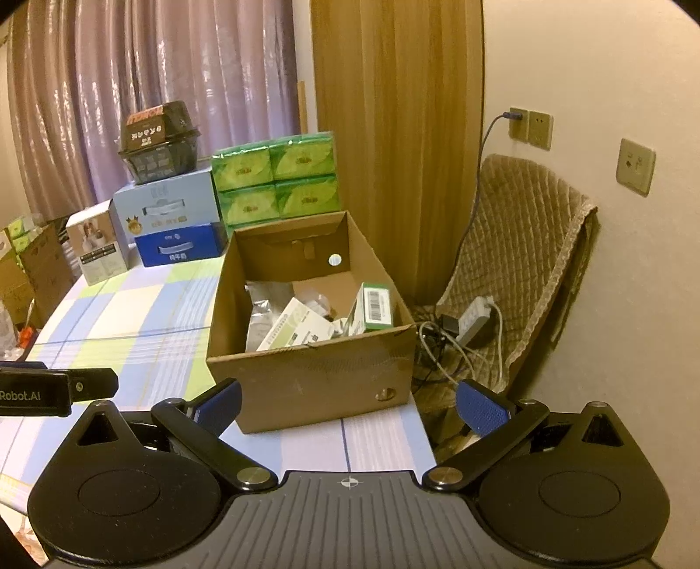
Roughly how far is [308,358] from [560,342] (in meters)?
0.70

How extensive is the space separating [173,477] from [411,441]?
0.35 m

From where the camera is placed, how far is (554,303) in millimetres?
680

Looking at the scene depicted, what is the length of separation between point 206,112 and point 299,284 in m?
1.34

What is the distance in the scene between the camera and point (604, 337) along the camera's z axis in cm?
55.2

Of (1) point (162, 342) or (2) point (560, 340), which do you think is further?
(2) point (560, 340)

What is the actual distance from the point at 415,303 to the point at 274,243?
73.9cm

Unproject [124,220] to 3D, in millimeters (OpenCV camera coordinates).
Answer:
(-552, -200, 655)

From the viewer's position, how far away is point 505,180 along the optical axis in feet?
2.45

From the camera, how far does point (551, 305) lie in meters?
0.69

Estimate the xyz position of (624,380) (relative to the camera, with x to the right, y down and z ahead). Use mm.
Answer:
(583, 166, 496)

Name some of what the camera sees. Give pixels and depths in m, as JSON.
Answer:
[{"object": "padded chair", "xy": [516, 244], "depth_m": 0.731}]

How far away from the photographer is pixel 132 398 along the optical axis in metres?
0.41

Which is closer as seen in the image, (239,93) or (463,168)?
(463,168)

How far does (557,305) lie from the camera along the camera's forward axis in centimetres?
67.0

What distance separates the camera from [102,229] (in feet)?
2.09

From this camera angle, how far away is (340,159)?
2.819ft

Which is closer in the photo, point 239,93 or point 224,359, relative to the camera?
point 224,359
